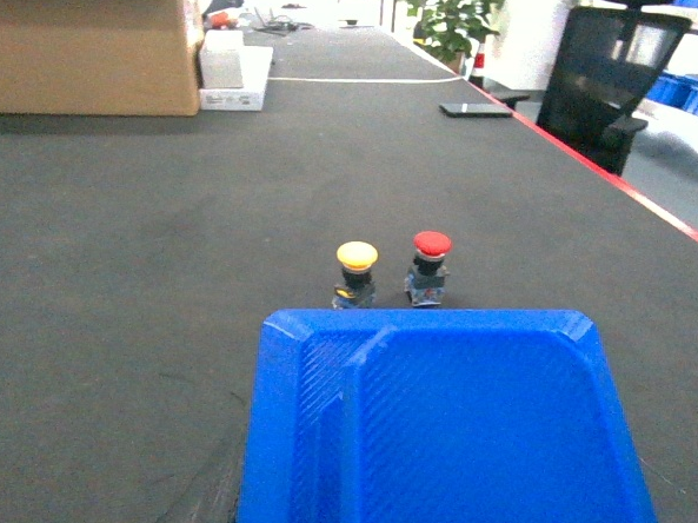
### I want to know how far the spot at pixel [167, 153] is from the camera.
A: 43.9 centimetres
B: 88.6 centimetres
B

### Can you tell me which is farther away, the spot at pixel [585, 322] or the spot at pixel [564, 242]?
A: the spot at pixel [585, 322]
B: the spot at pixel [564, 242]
B

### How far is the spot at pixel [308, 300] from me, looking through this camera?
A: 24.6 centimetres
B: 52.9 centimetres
B

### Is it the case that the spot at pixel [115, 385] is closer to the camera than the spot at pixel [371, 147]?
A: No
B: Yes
B

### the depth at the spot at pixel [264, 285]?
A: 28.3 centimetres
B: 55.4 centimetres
B

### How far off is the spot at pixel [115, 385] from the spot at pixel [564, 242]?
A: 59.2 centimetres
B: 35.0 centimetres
A

